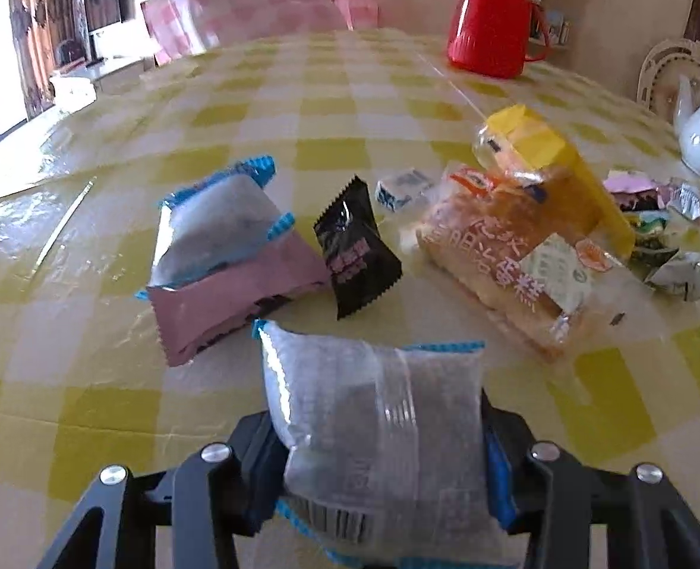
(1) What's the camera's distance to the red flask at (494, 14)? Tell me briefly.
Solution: Depth: 0.430 m.
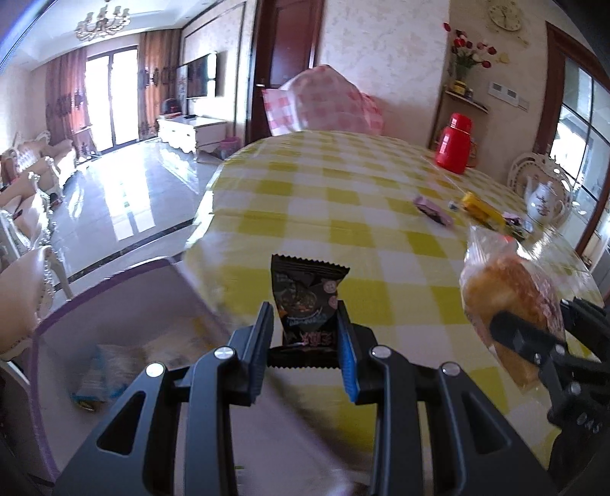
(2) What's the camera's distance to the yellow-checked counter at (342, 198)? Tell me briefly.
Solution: Depth: 0.391 m.
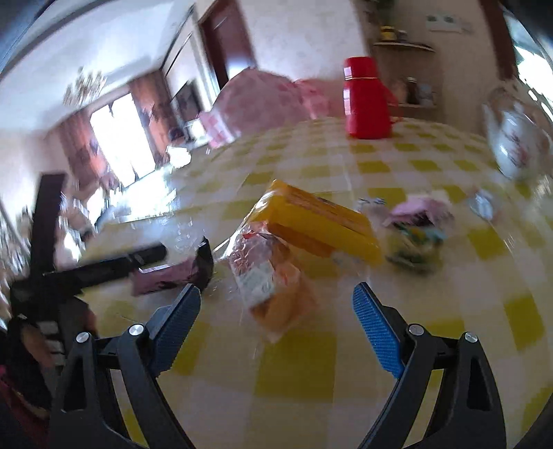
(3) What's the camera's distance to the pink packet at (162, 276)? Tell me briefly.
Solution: Depth: 0.213 m.
